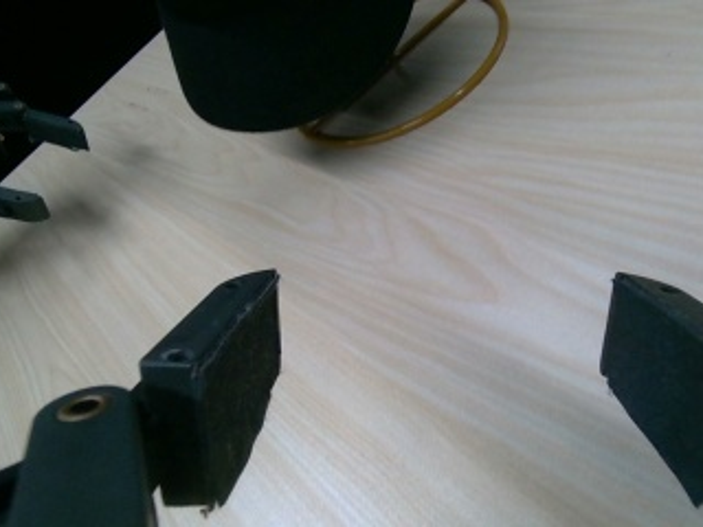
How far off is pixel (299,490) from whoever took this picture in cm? 19.2 cm.
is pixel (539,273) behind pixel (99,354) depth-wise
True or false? False.
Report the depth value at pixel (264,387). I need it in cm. 9.1 cm.
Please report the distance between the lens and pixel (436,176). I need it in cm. 24.6 cm.
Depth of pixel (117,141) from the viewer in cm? 47.9 cm.
